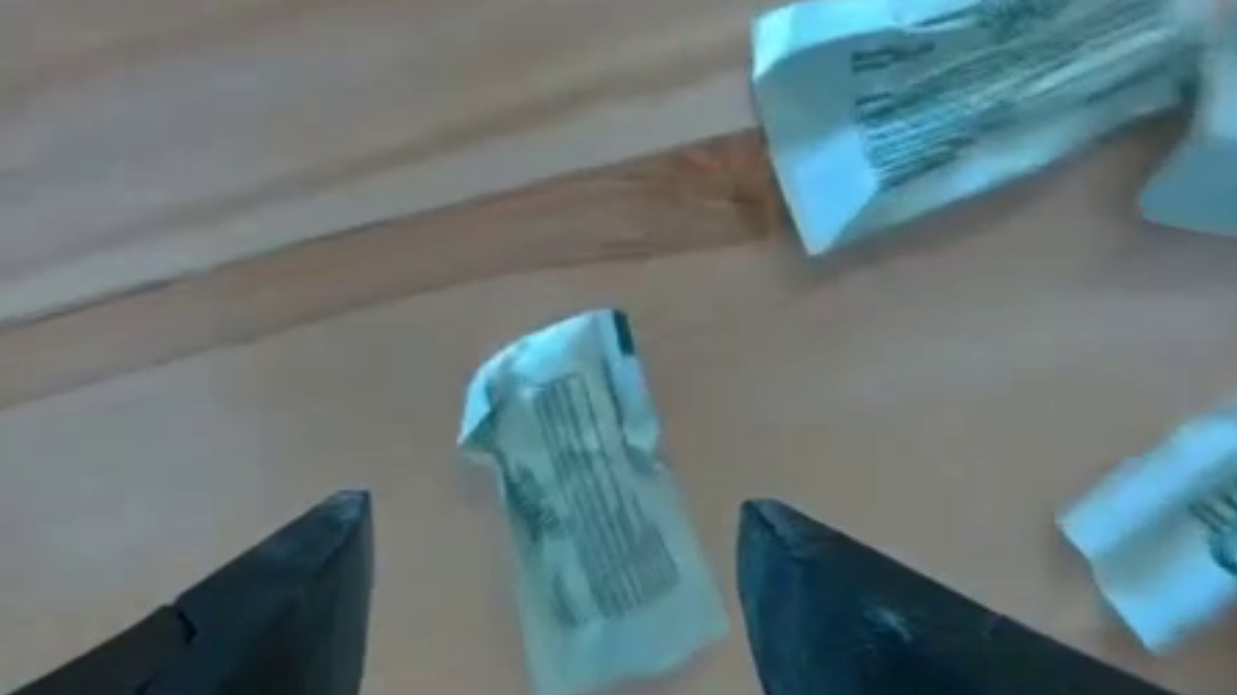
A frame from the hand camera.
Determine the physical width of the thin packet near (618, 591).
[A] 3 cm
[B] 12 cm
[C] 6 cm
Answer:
A
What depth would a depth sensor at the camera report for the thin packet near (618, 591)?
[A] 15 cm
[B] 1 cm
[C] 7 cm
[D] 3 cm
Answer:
A
